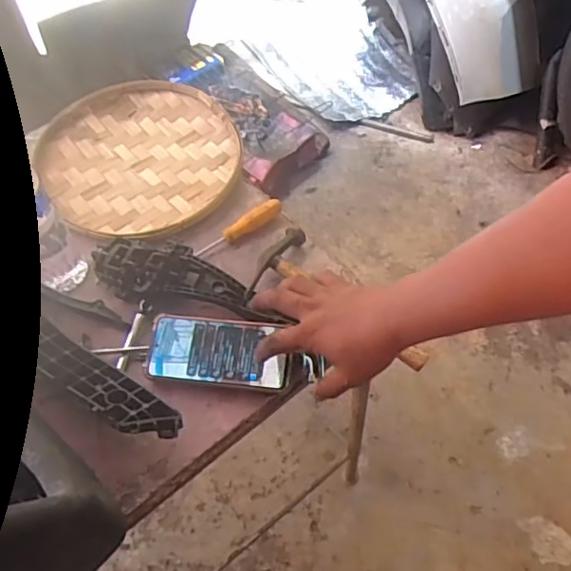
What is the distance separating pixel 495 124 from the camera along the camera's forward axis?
67.95 inches

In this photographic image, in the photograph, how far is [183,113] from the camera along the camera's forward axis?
0.883 m

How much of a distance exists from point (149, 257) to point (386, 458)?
83.1 centimetres

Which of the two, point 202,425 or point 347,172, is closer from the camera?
point 202,425

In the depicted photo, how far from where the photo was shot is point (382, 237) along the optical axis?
64.21 inches

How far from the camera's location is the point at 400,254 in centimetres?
154.9

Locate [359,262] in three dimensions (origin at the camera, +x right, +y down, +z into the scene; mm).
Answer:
(196, -61, 1554)

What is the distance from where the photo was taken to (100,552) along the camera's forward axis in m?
0.535

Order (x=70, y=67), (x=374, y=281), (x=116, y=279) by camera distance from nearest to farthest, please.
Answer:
1. (x=116, y=279)
2. (x=70, y=67)
3. (x=374, y=281)

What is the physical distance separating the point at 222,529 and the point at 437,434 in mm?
521

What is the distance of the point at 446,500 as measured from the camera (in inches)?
49.96

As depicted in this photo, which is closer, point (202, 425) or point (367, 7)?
point (202, 425)

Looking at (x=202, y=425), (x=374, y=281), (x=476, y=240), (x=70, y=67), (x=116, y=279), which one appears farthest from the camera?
(x=374, y=281)

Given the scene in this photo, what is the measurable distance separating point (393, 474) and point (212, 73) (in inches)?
48.49

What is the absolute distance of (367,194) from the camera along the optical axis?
1.693m

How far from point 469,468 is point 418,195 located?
0.757 meters

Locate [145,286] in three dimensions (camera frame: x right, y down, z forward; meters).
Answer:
(-0.164, 0.002, 0.693)

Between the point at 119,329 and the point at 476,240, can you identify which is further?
the point at 119,329

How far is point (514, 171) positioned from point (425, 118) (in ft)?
0.976

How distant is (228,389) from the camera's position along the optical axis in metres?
0.653

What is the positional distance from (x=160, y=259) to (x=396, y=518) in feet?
2.792

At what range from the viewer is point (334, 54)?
1.884 m

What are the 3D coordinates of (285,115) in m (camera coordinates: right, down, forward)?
(-0.001, -0.481, 1.668)
